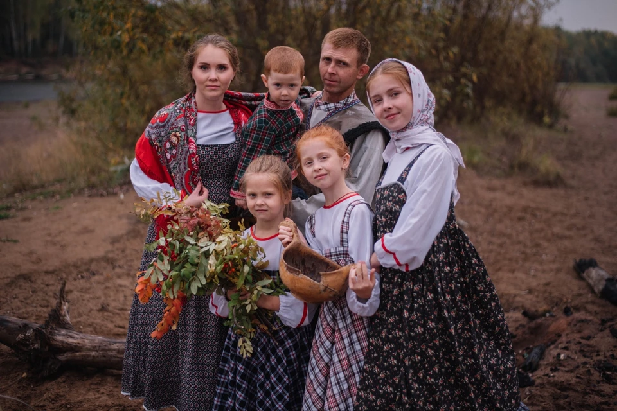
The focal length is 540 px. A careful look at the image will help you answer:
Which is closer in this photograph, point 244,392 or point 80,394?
point 244,392

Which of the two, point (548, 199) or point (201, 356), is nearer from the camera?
point (201, 356)

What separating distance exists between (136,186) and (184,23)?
4.68 m

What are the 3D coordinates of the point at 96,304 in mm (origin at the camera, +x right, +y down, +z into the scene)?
(-1811, 849, 4578)

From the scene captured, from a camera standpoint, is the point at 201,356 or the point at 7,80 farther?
the point at 7,80

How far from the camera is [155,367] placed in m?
2.74

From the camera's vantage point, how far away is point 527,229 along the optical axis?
6.96m

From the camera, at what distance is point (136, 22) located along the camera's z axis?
6238mm

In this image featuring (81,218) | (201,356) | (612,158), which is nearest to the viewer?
(201,356)

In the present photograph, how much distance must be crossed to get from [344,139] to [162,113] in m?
0.95

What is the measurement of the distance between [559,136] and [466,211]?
6.36 meters

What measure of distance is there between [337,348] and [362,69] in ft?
4.65

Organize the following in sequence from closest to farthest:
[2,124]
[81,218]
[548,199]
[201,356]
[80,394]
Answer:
[201,356], [80,394], [81,218], [548,199], [2,124]

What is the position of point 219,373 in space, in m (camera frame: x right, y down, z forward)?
(-0.43, 0.81, 2.57)

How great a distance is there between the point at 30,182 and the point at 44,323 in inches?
184

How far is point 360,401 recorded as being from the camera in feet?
7.07

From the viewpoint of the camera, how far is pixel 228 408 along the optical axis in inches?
98.9

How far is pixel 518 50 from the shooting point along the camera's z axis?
11.8 meters

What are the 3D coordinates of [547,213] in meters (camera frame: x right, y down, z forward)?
(3.40, 0.11, 7.59)

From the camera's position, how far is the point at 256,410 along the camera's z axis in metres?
2.47

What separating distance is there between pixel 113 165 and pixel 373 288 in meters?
6.46

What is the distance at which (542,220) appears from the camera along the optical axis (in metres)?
7.29

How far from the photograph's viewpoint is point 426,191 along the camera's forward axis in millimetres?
2107
